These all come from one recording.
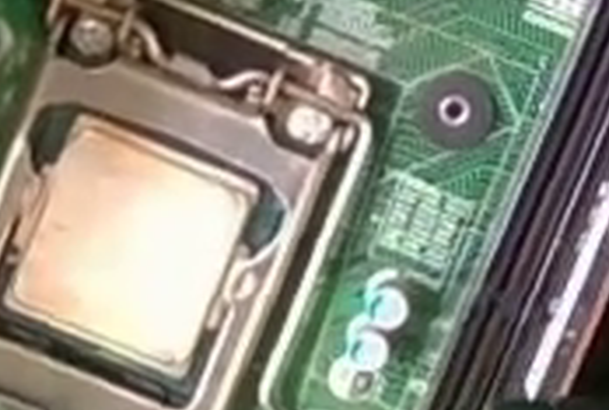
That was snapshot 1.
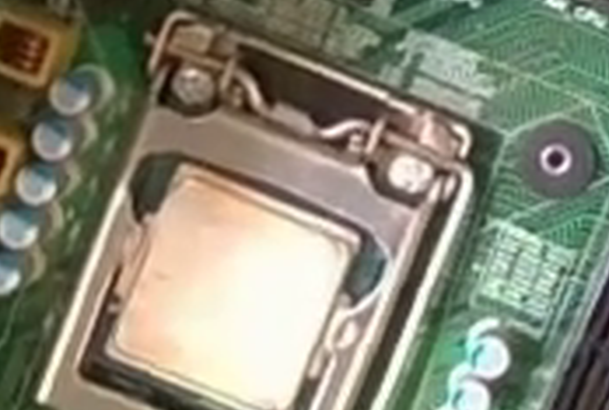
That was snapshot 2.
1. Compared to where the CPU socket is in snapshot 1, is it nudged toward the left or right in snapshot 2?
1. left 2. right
2
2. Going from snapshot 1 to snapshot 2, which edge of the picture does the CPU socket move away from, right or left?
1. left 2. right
1
